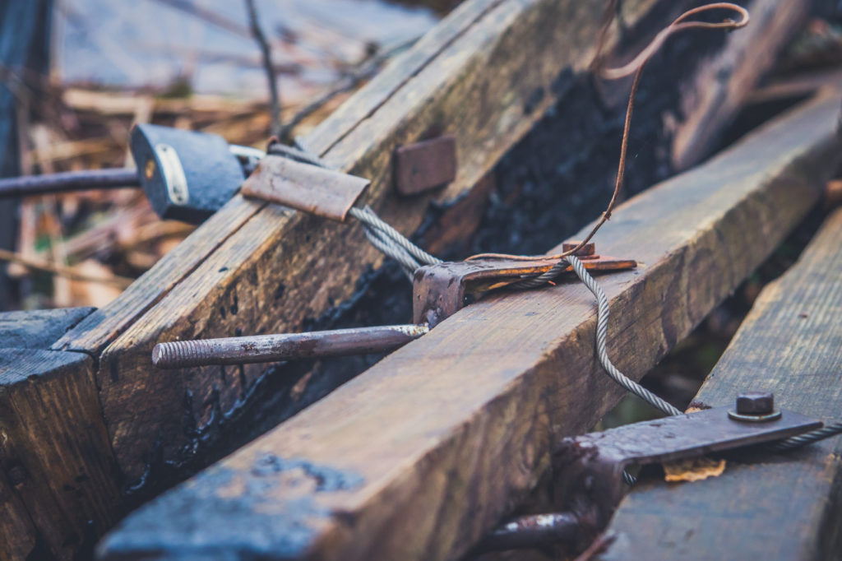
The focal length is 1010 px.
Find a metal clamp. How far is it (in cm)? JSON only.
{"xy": [485, 278], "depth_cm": 46.5}
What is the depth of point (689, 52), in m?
0.79
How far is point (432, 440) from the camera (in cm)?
34.8
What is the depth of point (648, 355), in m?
0.49
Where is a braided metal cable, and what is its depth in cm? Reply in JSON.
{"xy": [603, 345], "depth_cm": 43.3}
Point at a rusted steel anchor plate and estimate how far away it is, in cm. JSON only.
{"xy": [652, 445], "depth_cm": 39.0}
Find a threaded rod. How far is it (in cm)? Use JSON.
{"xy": [284, 347], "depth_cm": 43.9}
